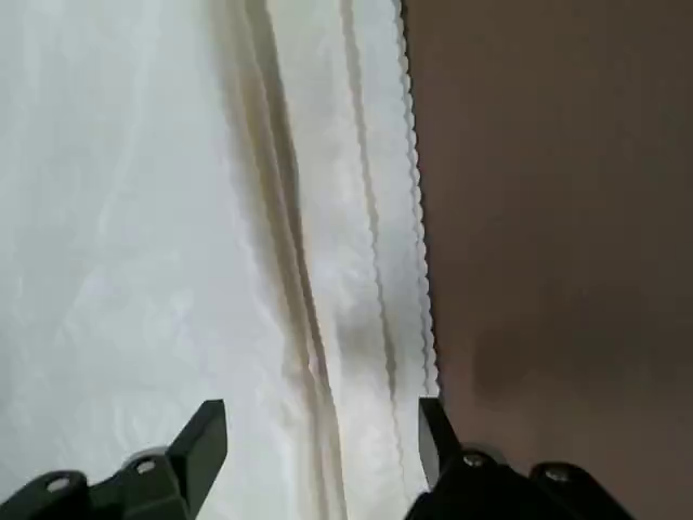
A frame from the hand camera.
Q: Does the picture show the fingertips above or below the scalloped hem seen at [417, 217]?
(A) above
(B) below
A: B
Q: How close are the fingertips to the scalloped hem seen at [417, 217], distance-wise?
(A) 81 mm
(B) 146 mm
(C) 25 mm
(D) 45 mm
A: A
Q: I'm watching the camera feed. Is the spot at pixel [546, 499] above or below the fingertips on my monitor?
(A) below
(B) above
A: A
